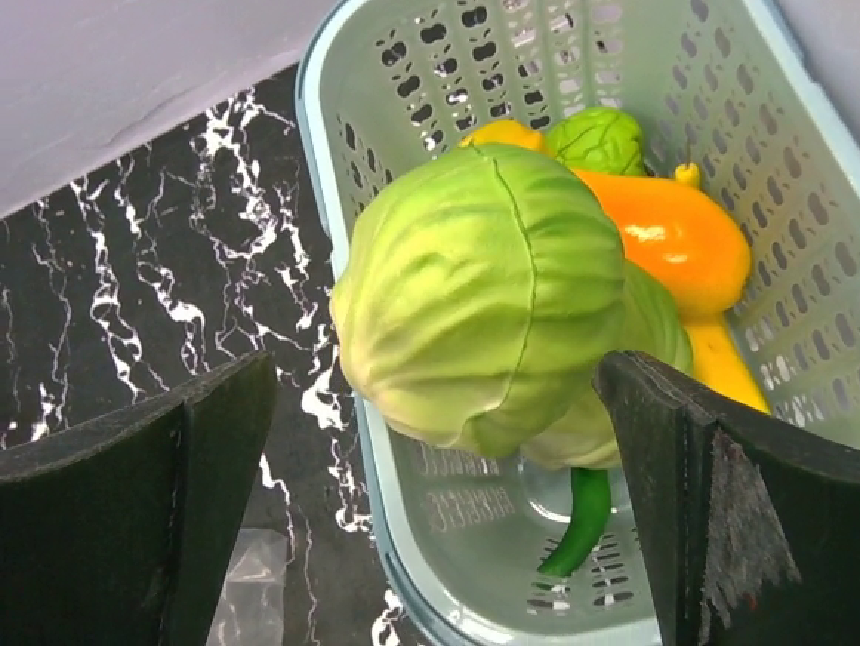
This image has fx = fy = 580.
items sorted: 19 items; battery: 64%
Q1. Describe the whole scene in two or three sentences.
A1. A pale green plastic basket with slotted sides holds cabbages and other produce-like items in orange, yellow and green. One cabbage sits on top, near two dark gripper fingers that reach in from the lower corners. The basket rests on a black surface with white marbled veins.

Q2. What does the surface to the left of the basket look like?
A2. Black with white marble-like veins

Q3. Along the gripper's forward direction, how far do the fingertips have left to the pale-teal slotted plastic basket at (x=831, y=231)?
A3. 7.3 centimetres.

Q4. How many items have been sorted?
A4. 19 items have been sorted.

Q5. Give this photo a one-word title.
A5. Vegetables

